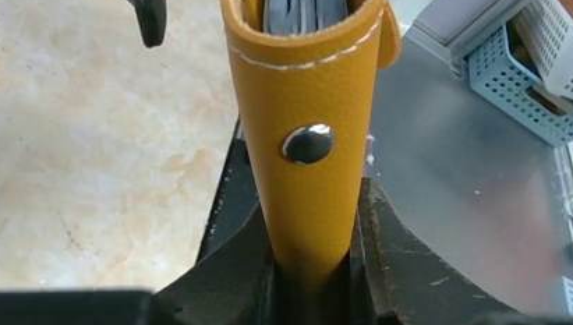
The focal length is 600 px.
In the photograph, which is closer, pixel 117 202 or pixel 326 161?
pixel 326 161

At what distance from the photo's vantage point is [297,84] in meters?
0.069

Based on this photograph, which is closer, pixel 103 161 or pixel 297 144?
pixel 297 144

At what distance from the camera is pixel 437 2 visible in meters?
0.863

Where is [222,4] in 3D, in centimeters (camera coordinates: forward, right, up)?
(7.1, -0.8, 1.9)

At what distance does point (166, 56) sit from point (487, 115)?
0.509m

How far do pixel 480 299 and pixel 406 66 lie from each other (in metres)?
0.760

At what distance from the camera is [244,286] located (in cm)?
8.8

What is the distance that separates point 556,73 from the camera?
2.608 ft

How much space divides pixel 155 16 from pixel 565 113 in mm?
850

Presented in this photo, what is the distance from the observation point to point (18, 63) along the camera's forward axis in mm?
488

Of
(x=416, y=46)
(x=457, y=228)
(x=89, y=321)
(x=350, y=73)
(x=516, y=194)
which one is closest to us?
(x=89, y=321)

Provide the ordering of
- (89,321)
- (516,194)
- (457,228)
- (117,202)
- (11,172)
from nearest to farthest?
(89,321), (11,172), (117,202), (457,228), (516,194)

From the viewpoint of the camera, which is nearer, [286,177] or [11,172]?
[286,177]

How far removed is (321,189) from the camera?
8.3 centimetres

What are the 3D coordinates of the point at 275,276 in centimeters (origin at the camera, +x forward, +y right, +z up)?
(10.7, -0.2, -2.0)

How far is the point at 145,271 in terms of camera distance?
46.2 cm

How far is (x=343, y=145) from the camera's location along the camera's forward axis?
0.079m

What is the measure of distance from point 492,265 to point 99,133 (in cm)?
46.0

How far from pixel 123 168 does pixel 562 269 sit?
58.4 centimetres

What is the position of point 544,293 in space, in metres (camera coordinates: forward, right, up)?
(0.725, 0.314, -0.159)

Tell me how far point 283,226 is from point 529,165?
0.858 metres

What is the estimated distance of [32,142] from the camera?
1.511 feet
